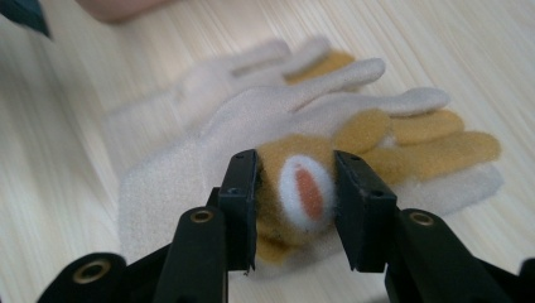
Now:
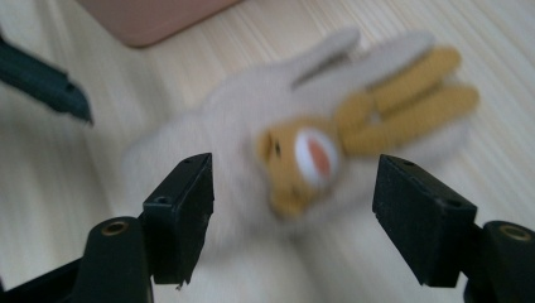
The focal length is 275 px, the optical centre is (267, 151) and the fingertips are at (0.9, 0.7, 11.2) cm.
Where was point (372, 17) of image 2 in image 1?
[309, 13]
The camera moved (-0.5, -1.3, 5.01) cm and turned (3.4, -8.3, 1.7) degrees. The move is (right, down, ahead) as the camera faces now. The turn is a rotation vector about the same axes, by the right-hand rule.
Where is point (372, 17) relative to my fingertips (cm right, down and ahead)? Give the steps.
Match in image 1: (309, 13)
Lens distortion: small
Corrected for the turn = (309, 13) rotated by (-3.4, 8.3, -1.7) degrees = (345, 27)
Shift in x = 345 − 372 = -27 px
Pixels from centre = 345 − 267 = 78 px
Depth = (focal length × move right − pixels from centre × move ahead) ÷ shift = (275 × (-0.5) − 78 × 5.01) ÷ (-27) = (-137.5 − 390.78) ÷ (-27) = -528.28 ÷ (-27) = 19.6 cm
Right of the camera ≈ 7.6 cm
Down from the camera ≈ -9.7 cm
Offset = (right, down, depth) − fingertips = (7.6, -9.7, 19.6) − (0.9, 0.7, 11.2) = (6.7, -10.4, 8.4) cm
Between the fingers? no
